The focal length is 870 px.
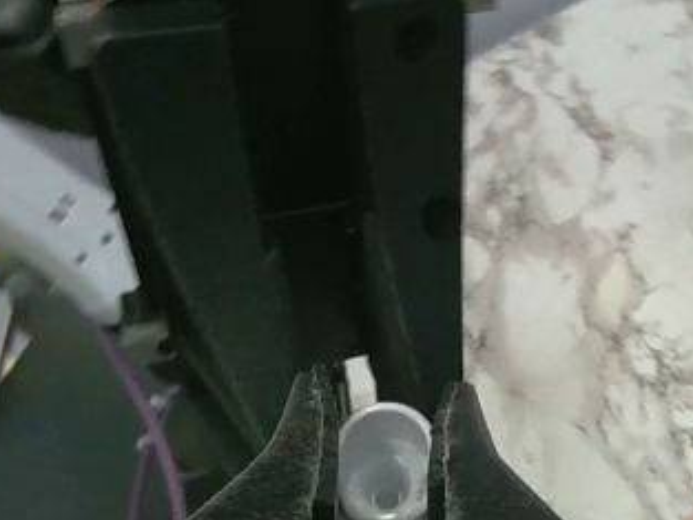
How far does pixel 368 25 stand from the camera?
143mm

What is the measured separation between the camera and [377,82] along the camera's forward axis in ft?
0.486

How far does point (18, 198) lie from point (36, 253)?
0.108ft

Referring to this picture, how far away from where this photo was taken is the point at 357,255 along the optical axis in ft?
0.543

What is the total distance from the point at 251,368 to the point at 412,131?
0.050 metres

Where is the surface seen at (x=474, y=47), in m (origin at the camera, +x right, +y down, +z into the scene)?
(0.117, -0.193, 0.785)

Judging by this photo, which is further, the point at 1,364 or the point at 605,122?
the point at 1,364

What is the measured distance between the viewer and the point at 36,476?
2.386 ft

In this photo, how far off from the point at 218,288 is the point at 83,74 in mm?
41

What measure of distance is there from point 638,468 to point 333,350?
33.9 centimetres

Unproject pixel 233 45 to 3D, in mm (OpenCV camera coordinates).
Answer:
(-19, -36, 149)

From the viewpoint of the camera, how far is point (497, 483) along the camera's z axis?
0.308ft

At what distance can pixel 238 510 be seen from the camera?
0.294 ft

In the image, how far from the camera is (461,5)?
0.146 meters

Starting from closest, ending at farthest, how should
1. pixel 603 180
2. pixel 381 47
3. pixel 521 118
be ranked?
pixel 381 47 < pixel 603 180 < pixel 521 118

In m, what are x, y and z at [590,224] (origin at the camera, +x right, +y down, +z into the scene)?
(0.164, -0.024, 0.571)

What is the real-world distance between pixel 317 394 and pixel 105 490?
1.931 feet

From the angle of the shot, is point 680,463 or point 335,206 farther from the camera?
point 680,463

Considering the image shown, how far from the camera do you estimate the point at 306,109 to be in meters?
0.159

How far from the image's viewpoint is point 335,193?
16.6 cm

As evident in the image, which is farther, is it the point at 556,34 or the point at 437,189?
the point at 556,34

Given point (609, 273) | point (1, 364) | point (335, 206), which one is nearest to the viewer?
point (335, 206)

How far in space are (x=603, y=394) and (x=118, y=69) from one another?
0.414 meters
